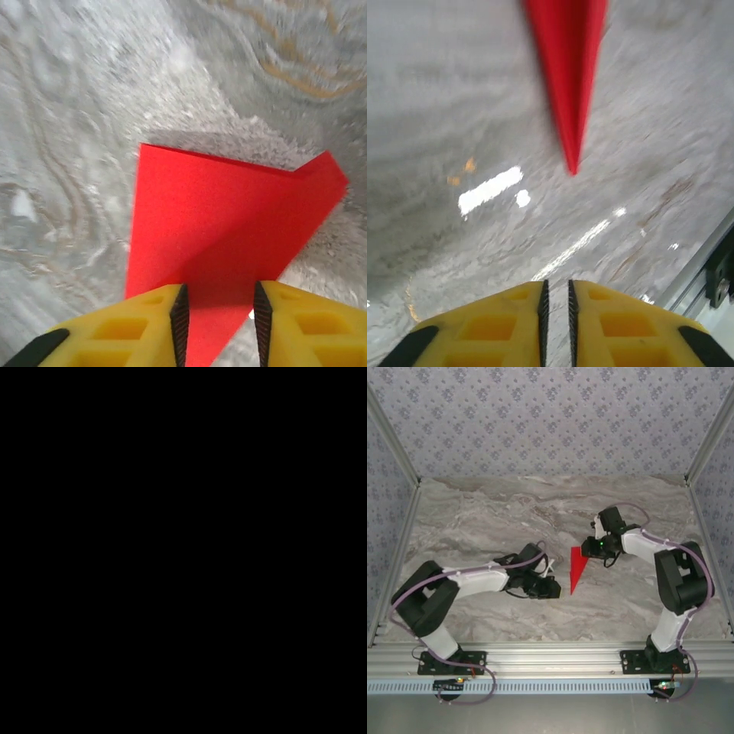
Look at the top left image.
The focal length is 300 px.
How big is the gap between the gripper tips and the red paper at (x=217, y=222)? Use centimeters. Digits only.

2.6

